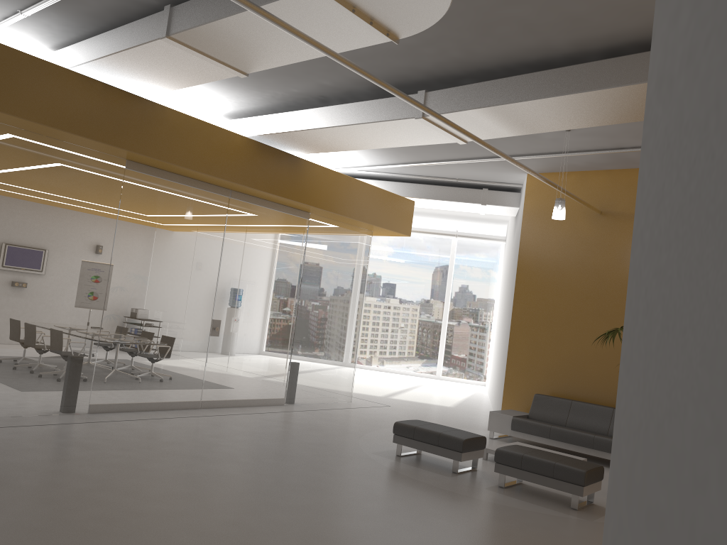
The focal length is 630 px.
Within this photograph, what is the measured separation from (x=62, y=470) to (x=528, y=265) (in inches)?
312

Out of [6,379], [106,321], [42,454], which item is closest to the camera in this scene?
[42,454]

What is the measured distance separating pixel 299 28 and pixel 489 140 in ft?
15.2

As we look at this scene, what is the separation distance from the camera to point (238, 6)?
5.41 metres

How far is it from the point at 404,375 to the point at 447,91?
12911mm

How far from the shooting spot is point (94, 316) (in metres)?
7.95

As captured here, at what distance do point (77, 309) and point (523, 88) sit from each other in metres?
5.84

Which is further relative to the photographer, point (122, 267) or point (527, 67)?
point (122, 267)

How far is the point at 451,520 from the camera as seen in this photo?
5460 mm

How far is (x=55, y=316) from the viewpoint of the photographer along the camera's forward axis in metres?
7.58

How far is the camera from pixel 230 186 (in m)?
9.24

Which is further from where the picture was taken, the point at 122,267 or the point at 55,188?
the point at 122,267

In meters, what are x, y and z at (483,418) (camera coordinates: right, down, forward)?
(2.28, 2.77, 11.97)

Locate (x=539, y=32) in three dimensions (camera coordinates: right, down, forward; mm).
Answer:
(1653, -2252, 5899)

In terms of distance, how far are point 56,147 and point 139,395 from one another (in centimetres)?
337

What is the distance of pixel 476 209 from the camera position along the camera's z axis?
13.0 m

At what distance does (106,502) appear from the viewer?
15.8ft

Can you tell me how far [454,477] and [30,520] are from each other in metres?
4.30

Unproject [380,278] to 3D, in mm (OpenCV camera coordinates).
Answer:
(519, 188, 19570)

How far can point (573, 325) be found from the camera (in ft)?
33.7

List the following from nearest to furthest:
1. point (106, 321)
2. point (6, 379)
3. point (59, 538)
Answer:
point (59, 538)
point (6, 379)
point (106, 321)

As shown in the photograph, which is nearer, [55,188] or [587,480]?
[587,480]

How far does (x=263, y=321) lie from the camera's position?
33.2ft
